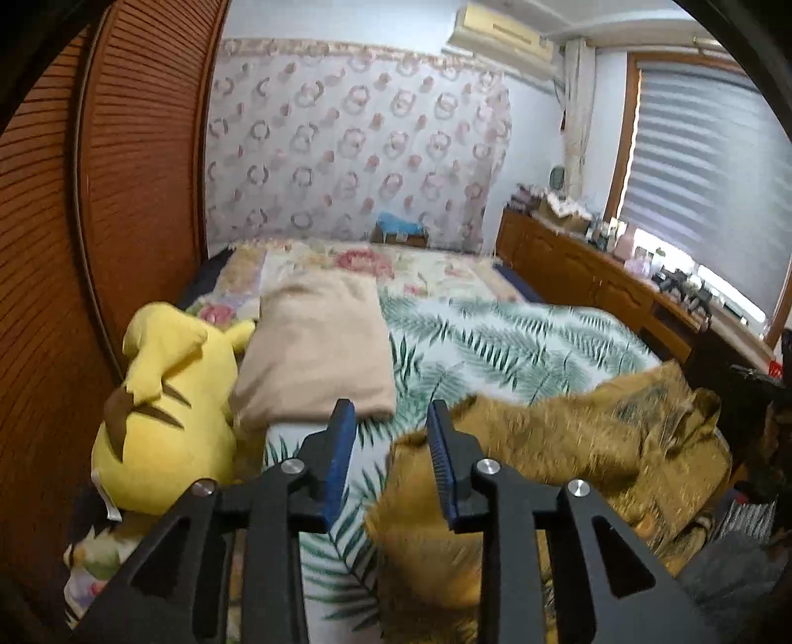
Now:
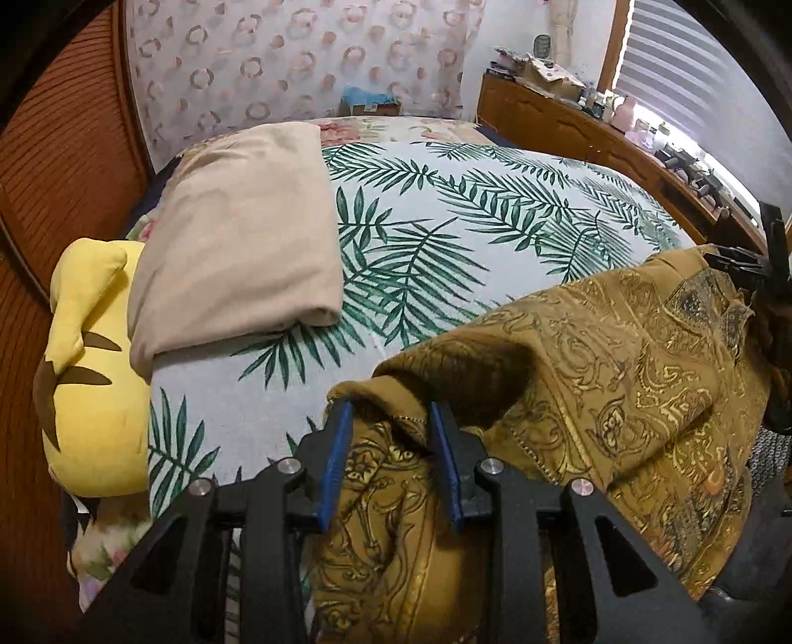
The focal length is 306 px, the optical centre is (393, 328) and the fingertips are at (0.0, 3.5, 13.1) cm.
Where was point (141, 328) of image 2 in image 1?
[264, 397]
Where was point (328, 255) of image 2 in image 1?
[388, 379]
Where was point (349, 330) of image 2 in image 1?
[398, 425]
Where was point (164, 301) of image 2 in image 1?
[286, 386]
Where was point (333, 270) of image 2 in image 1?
[391, 388]
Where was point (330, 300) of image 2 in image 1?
[390, 407]
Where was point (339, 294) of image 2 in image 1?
[394, 403]
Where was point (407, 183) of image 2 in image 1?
[434, 334]
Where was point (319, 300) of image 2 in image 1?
[384, 406]
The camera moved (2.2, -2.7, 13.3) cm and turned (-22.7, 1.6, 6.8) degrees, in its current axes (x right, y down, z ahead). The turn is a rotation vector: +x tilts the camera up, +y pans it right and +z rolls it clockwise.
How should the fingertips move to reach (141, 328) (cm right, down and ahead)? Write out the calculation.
In image 1: (264, 397)
Lens distortion: too large to triangulate
Depth ~ 13.7 cm
Right of the camera ~ -15.2 cm
Down from the camera ~ 0.0 cm
From the fingertips = (right, down, depth) - fingertips = (-15.2, 0.0, 13.7) - (0.0, 3.5, 13.1) = (-15.2, -3.5, 0.6) cm
Between the fingers? no
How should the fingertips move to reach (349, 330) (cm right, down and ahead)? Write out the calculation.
In image 1: (398, 425)
Lens distortion: small
Without the rotation = (398, 425) rotated by (22.7, -1.6, -6.8) degrees = (393, 300)
Parallax in x = 393 - 349 = 44 px
Pixels from centre = 393 - 393 = 0 px
Depth = (focal length * move right - pixels from centre * move ahead) / parallax = (306 * 2.2 - 0 * 13.3) / 44 = (673.2 - 0) / 44 = 673.2 / 44 = 15.3 cm
Right of the camera = (x - centre x) * depth / focal length = (349 - 393) * 15.3 / 306 = -2.2 cm
Down from the camera = (y - centre y) * depth / focal length = (330 - 328) * 15.3 / 306 = 0.1 cm
From the fingertips = (right, down, depth) - fingertips = (-2.2, 0.1, 15.3) - (0.0, 3.5, 13.1) = (-2.2, -3.4, 2.2) cm
Between the fingers? no
